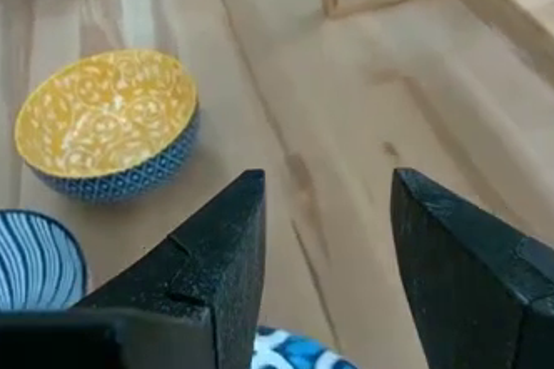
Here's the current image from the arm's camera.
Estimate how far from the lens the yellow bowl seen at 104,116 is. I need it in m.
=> 0.407
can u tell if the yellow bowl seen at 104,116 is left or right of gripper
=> left
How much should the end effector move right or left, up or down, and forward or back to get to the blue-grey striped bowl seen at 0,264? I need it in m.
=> 0.171 to the left, then 0.133 down, then 0.157 forward
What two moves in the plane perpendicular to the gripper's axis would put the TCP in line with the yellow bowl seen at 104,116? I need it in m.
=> 0.147 to the left, then 0.093 down
